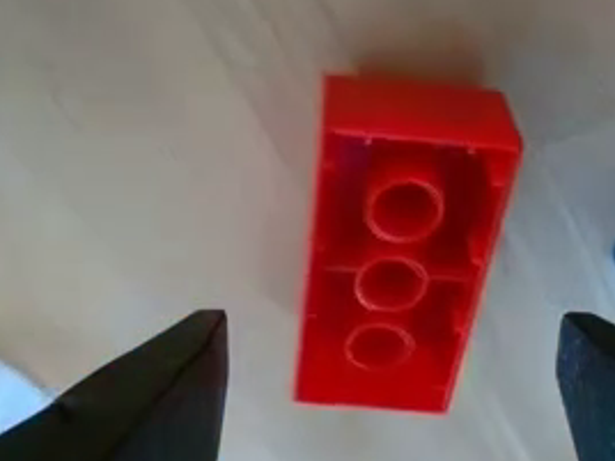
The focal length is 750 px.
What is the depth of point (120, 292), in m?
0.162
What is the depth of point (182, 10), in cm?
12.5
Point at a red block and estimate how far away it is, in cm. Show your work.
Location: (398, 241)
Edge pixels: (310, 236), (493, 253)
Size in pixels = √((493 − 310)² + (253 − 236)²) = 184 px
Physical size ≈ 3.1 cm
Depth = focal length × physical size / size in pixels = 750 × 3.1 / 184 = 12.6 cm
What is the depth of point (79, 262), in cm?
15.7
